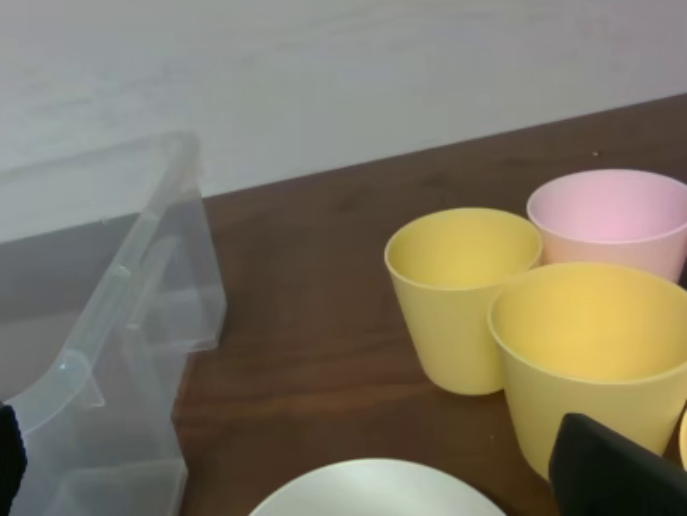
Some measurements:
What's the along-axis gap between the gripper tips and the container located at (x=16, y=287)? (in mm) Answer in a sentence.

Looking down the gripper's axis, the fingertips are behind the container located at (x=16, y=287) by 332 mm.

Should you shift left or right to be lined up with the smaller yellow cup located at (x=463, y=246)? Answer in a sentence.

Relative to the gripper, the smaller yellow cup located at (x=463, y=246) is on the right.

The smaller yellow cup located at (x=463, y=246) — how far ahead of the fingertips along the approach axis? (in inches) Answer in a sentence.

The remaining forward travel before the fingers are even with the smaller yellow cup located at (x=463, y=246) is 8.5 in.

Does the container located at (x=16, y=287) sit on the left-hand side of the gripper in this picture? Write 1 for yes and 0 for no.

1

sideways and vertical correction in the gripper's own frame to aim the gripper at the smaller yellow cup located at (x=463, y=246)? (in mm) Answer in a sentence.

The alignment correction needed for the smaller yellow cup located at (x=463, y=246) in the gripper frame is 104 mm right and 57 mm down.

